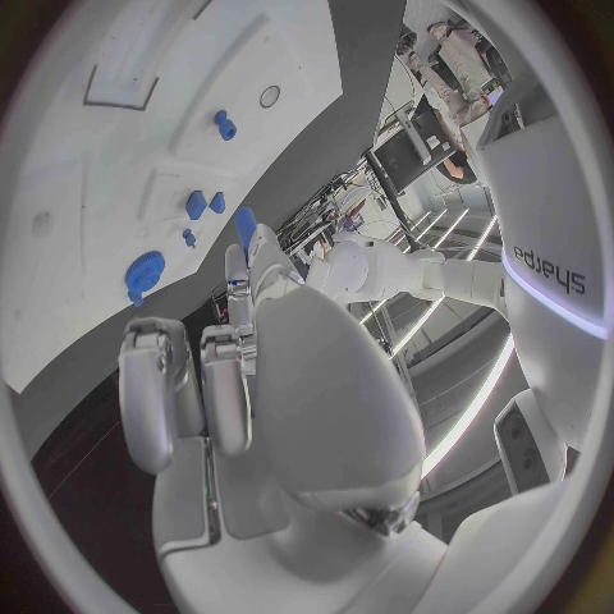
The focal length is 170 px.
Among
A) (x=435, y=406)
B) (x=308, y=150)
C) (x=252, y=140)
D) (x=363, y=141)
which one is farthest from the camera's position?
(x=435, y=406)

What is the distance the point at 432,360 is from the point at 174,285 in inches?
146.46

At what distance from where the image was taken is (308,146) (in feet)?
0.839

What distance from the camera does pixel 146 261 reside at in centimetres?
16.5

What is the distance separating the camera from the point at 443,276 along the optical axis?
36.8 centimetres

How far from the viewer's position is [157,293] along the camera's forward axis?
0.947 feet

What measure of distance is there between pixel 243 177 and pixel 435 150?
133.9cm

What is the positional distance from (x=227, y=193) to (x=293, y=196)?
0.910 ft

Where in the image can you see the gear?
[143,274]

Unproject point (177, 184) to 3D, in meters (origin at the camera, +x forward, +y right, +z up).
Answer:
(0.127, -0.121, 0.096)

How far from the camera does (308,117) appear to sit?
17.8 cm

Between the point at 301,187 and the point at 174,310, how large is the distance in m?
0.485

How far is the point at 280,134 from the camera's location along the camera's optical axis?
180 millimetres

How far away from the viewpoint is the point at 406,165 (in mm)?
930

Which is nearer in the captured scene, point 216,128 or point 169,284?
point 216,128

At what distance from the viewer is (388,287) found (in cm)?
34.5

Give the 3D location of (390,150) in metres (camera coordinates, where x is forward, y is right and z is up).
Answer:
(0.958, 0.655, 0.914)

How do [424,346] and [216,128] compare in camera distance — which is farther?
[424,346]
